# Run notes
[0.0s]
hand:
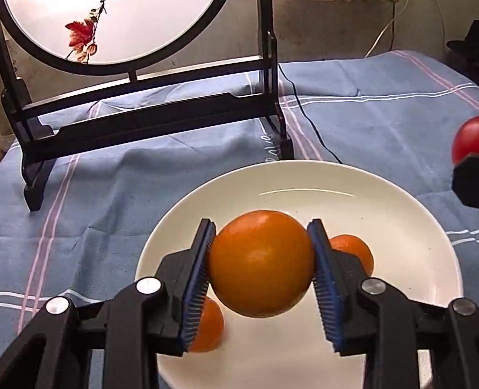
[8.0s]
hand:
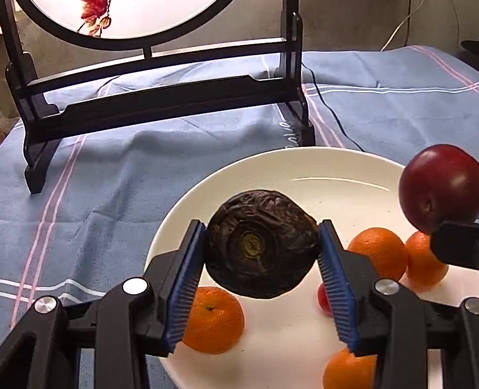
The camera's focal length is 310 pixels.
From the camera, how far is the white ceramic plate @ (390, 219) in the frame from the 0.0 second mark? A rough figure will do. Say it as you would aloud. twenty-six centimetres
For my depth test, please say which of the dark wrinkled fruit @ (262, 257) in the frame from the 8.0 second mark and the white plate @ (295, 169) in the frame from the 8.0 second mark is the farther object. the white plate
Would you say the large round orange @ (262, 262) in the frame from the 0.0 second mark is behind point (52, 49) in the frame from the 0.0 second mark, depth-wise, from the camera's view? nope
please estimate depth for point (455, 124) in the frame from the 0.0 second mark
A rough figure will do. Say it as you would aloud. thirty-nine centimetres
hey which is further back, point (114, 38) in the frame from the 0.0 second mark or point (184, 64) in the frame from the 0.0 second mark point (184, 64) in the frame from the 0.0 second mark
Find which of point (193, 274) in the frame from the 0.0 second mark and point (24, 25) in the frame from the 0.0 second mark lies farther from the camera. point (24, 25) in the frame from the 0.0 second mark
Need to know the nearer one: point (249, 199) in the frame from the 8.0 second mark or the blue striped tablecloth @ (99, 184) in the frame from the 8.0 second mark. point (249, 199) in the frame from the 8.0 second mark
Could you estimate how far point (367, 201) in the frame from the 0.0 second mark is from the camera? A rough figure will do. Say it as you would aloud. twenty-eight centimetres
